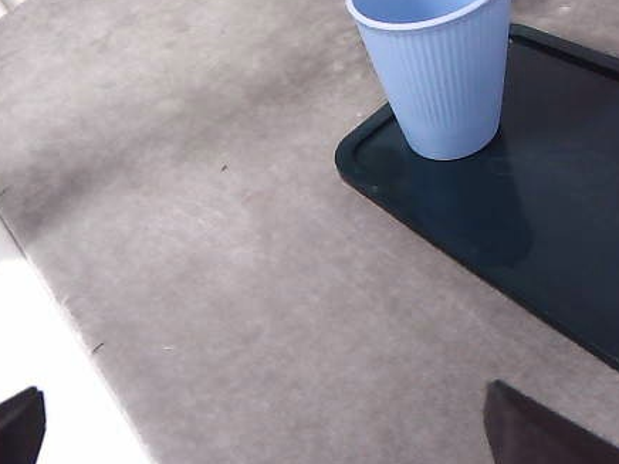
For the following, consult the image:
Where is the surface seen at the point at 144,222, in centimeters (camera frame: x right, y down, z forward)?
(-11.9, -0.7, 45.5)

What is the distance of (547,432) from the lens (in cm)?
10.1

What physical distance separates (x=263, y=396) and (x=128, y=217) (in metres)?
0.19

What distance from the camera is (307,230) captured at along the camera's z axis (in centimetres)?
40.2

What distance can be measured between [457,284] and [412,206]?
60mm

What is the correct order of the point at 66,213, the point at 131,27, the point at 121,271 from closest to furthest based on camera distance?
the point at 121,271 < the point at 66,213 < the point at 131,27

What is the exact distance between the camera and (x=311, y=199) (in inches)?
16.46

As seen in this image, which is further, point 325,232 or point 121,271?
point 121,271

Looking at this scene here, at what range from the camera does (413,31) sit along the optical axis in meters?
0.31

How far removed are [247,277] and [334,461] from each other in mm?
130

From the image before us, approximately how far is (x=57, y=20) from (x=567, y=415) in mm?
661

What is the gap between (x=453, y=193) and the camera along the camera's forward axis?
0.38 meters

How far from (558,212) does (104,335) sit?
0.28 m

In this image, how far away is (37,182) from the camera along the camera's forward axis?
52.9 centimetres

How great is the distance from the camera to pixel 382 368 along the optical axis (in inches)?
12.92

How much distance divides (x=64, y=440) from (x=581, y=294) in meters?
0.29

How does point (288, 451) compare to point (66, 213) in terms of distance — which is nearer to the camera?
point (288, 451)

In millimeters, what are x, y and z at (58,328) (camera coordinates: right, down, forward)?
(-167, 64, 415)

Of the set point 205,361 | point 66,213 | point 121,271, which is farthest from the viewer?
point 66,213

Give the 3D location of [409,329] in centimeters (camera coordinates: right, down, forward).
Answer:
(5.2, 5.1, 33.8)

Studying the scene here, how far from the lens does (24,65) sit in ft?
2.20

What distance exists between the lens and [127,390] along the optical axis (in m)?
0.37

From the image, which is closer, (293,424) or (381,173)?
(293,424)
